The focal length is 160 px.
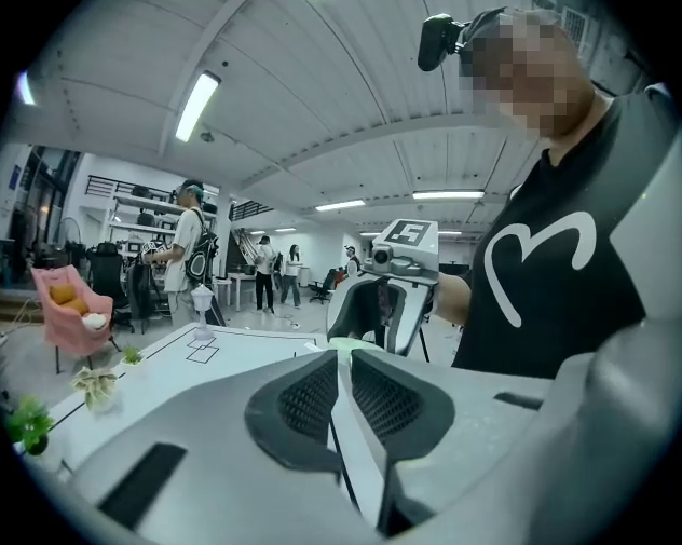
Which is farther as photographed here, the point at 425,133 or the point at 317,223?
the point at 317,223

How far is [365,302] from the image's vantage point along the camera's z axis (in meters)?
0.21

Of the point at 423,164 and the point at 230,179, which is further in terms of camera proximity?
the point at 230,179

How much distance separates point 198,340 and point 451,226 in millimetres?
6007

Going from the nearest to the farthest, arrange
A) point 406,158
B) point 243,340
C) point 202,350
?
point 202,350, point 243,340, point 406,158

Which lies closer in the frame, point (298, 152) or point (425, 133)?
point (425, 133)

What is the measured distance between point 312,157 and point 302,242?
11.071 feet

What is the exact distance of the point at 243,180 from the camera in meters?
3.25

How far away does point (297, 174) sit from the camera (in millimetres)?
3038

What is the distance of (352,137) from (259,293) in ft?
11.22

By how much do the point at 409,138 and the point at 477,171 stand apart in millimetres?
1415

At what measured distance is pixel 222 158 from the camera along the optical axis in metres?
2.31

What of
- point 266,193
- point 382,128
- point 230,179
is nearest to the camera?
point 382,128

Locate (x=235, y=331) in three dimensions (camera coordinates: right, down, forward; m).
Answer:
(-0.431, 0.245, 0.582)

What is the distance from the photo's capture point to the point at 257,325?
2.58 meters

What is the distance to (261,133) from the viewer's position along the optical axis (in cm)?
182.5

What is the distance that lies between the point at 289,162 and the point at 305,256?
3.29 metres

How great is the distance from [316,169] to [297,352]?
3.27 metres

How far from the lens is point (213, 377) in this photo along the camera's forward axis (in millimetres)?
307

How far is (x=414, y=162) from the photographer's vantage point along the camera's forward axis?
2.27 meters

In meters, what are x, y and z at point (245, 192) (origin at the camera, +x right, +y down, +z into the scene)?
(-2.404, -2.006, 3.515)

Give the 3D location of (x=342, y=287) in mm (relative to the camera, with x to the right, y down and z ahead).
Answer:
(2, 19, 208)

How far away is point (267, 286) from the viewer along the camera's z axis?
3.48 meters
